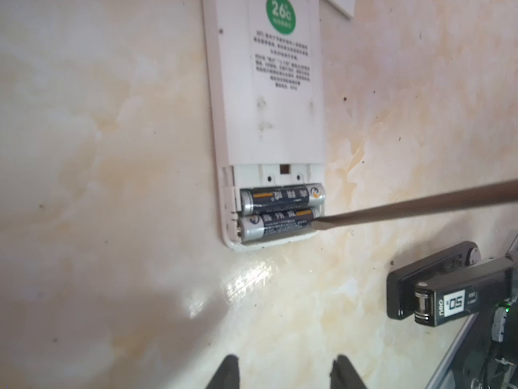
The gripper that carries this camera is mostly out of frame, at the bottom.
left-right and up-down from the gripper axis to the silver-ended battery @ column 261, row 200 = left by 0.9 centimeters, up by 4.2 centimeters
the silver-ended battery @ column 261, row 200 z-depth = 11.5 centimeters
